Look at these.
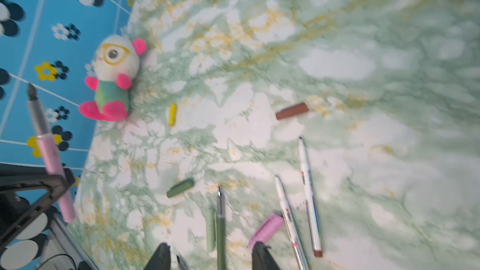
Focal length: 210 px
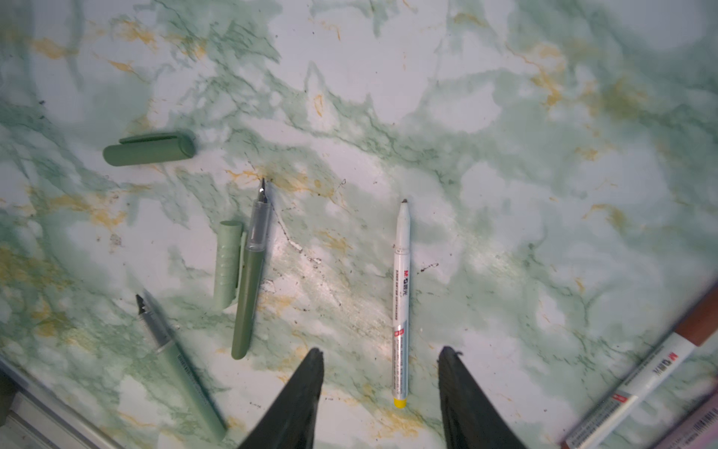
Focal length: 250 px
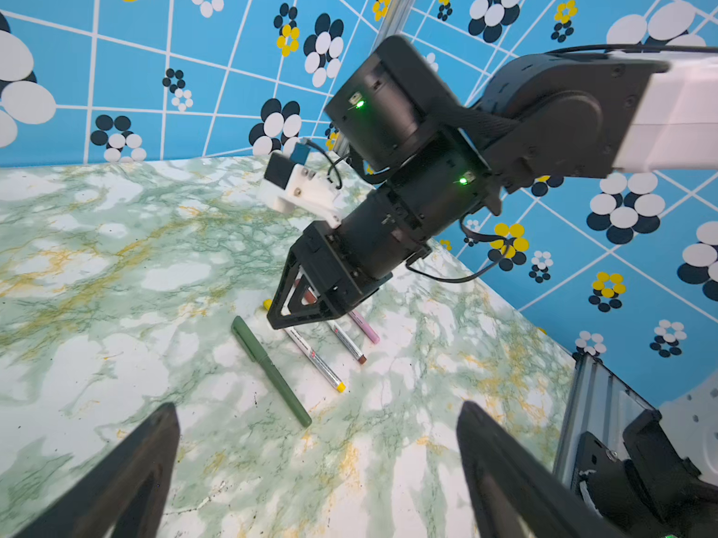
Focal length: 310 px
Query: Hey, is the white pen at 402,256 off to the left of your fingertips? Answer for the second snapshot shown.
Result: nope
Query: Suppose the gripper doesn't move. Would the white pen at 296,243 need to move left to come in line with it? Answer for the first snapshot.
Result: yep
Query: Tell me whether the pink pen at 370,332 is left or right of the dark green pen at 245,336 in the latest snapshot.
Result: right
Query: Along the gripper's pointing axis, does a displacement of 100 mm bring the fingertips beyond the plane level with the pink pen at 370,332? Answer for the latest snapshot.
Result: nope
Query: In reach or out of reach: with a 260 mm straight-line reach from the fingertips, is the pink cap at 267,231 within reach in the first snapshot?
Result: yep
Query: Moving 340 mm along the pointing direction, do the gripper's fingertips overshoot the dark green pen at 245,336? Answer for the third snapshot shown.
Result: yep
